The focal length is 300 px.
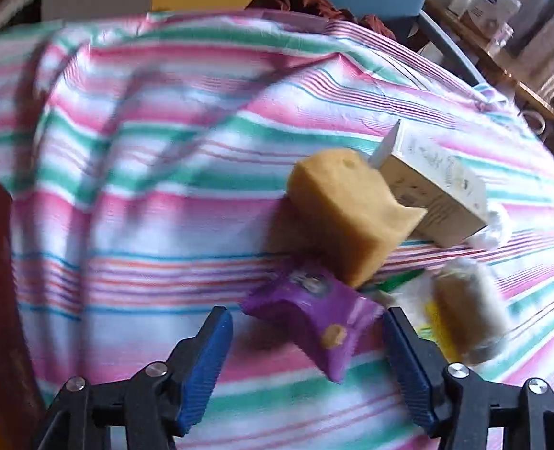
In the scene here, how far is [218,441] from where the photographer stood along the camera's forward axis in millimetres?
122

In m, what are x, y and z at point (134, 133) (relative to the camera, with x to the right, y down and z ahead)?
(-0.106, -0.067, 0.192)

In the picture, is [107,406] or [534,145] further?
[534,145]

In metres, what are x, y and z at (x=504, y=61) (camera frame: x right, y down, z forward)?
(0.846, -0.648, 0.744)

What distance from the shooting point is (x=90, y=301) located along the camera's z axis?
129mm

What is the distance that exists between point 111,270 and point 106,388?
84 millimetres

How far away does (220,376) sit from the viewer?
140 mm

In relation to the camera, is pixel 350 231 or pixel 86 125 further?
pixel 86 125

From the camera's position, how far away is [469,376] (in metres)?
0.063

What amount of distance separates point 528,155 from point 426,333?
0.497 metres

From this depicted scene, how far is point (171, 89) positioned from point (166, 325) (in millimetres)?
189

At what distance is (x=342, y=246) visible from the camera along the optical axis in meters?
0.170

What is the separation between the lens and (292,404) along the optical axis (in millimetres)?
142

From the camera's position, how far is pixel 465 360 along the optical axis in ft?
0.520

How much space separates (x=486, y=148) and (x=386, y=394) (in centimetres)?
37.0

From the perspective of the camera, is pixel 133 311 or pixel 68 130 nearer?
pixel 133 311

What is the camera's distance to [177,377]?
0.240ft

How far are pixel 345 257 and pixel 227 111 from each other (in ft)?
0.476

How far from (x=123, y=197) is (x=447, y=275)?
22.1 centimetres

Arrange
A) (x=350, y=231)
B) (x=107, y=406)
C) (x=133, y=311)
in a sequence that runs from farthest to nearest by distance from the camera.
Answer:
(x=350, y=231) > (x=133, y=311) > (x=107, y=406)

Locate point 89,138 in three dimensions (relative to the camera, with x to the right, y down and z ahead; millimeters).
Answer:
(-147, -67, 189)

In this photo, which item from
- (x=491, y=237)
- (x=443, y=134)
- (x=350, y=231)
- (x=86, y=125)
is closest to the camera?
(x=350, y=231)

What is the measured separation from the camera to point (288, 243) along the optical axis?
18.9cm
